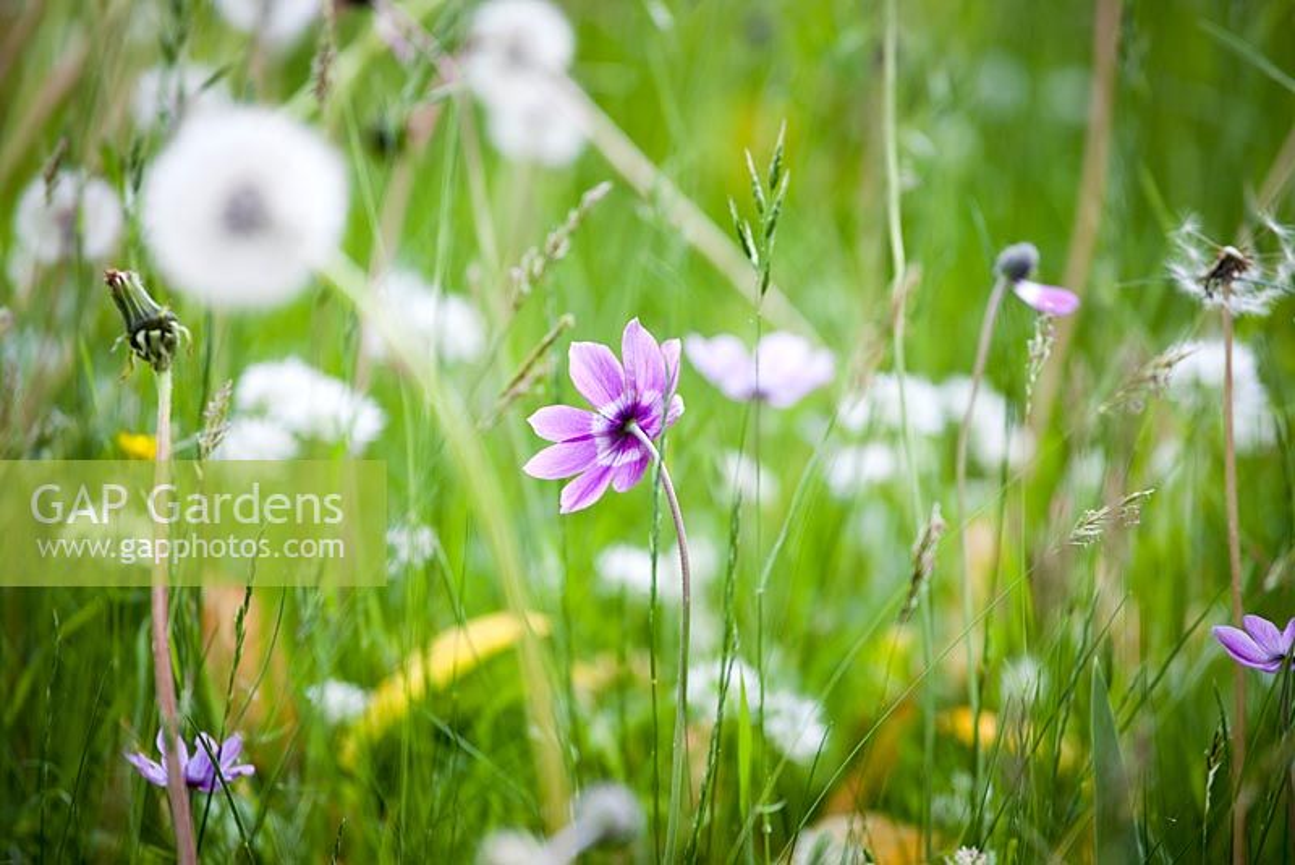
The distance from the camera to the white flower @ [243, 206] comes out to 41.8 centimeters.
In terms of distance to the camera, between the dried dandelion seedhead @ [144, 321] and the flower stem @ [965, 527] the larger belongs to the flower stem.
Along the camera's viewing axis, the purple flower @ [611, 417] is 37.0 centimeters out.
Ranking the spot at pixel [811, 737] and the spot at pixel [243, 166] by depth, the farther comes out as the spot at pixel [811, 737].
